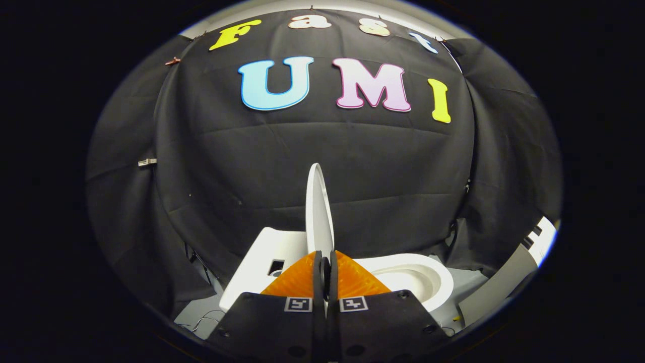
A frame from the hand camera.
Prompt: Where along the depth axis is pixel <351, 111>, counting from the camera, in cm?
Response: About 62.4 cm

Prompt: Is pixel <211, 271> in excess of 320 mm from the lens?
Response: Yes

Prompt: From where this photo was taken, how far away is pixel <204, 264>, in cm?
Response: About 71.9 cm

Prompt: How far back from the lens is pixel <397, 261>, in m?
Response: About 0.531 m

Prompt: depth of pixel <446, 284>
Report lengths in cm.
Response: About 36.7 cm

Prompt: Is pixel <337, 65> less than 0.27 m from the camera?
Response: No

